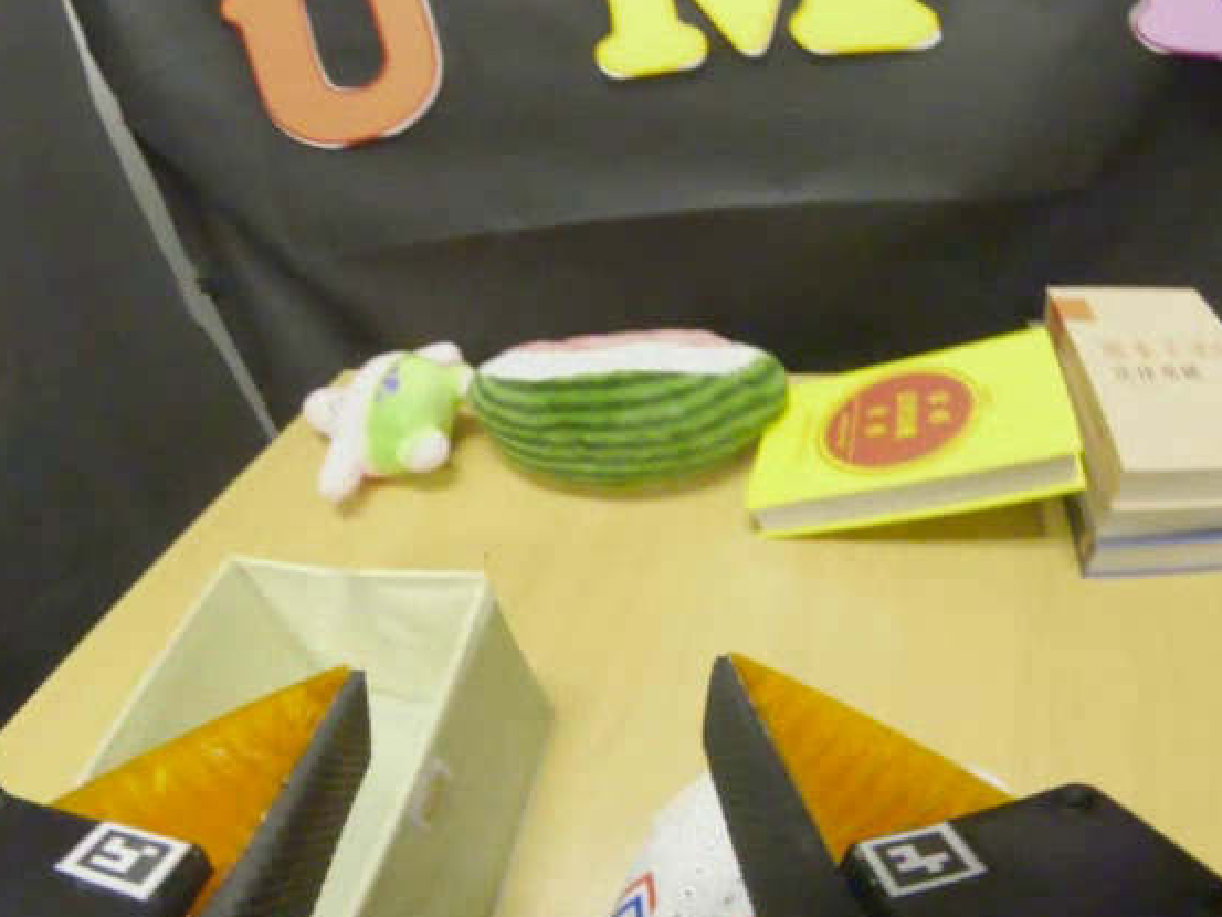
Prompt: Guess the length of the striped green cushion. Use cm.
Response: 28.3

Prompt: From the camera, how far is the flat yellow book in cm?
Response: 51.1

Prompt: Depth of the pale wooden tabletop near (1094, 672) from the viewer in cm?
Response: 35.5

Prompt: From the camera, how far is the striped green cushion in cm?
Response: 59.3

